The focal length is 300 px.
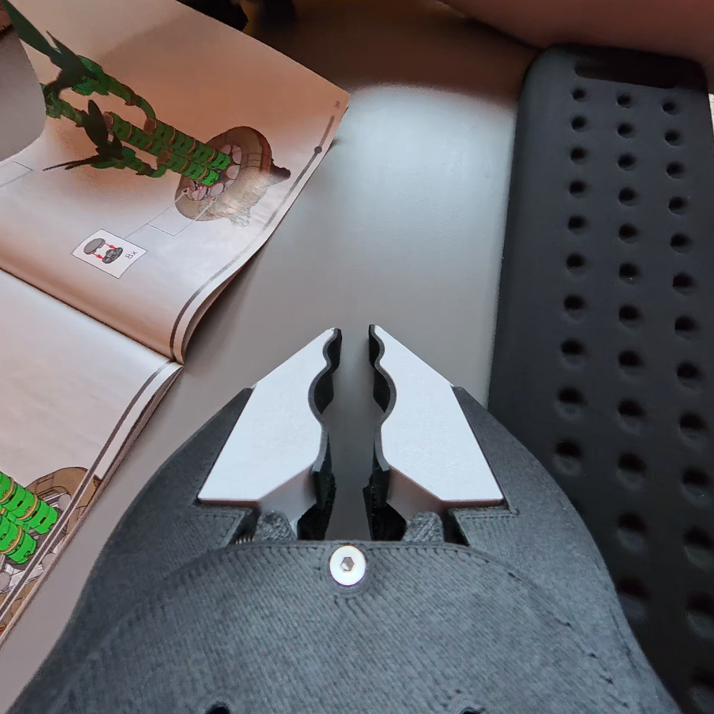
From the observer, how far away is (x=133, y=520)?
0.199ft

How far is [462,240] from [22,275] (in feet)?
0.821

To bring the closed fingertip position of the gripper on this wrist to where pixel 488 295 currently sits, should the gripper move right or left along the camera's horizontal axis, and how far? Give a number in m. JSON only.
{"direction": "right", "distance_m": 0.071}

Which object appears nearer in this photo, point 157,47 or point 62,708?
point 62,708

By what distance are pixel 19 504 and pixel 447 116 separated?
31.4 centimetres

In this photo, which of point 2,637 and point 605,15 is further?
point 605,15

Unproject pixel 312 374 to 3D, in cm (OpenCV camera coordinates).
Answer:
(-1.5, 0.6, 10.1)

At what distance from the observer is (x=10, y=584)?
13.2 cm

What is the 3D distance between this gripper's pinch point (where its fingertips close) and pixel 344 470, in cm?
6.9

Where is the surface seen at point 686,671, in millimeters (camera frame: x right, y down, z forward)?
(110, 105, 100)

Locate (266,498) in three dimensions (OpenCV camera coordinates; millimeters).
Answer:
(-20, 30, 64)

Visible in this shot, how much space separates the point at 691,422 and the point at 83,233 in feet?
1.044

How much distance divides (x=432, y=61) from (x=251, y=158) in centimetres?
14.1

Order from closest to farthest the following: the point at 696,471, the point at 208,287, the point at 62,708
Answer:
the point at 62,708
the point at 696,471
the point at 208,287

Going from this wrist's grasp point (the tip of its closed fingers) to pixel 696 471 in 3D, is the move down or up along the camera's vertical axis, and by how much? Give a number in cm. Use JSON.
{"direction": "down", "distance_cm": 5.9}

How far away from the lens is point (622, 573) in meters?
0.108

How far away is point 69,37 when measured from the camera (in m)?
0.157

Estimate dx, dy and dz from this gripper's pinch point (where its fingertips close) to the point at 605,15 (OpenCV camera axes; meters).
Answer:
(0.139, -0.176, 0.014)

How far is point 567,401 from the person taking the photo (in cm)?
12.6

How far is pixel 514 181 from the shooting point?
0.558 feet

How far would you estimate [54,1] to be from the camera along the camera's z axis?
0.146 m

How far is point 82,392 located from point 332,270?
14.1 cm

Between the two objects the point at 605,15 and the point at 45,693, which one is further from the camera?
the point at 605,15

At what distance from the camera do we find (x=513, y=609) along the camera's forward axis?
4.5 centimetres

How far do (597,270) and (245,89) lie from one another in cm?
23.4

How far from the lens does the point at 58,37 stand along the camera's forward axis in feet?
0.514

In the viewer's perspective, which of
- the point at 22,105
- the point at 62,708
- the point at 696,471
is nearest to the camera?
the point at 62,708
